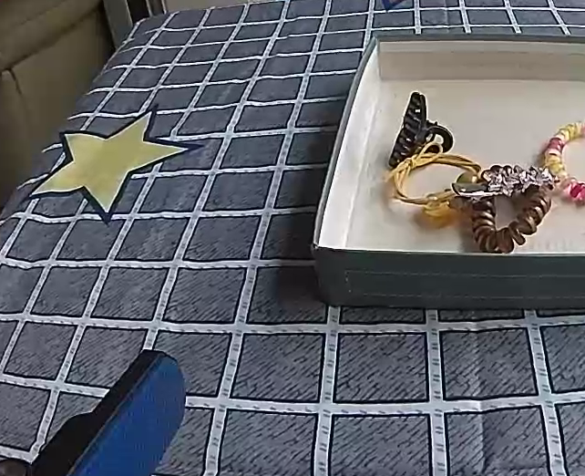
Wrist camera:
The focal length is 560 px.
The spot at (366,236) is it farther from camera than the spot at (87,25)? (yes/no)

No

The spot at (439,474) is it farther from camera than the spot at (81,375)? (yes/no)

No

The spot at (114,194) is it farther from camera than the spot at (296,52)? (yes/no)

No

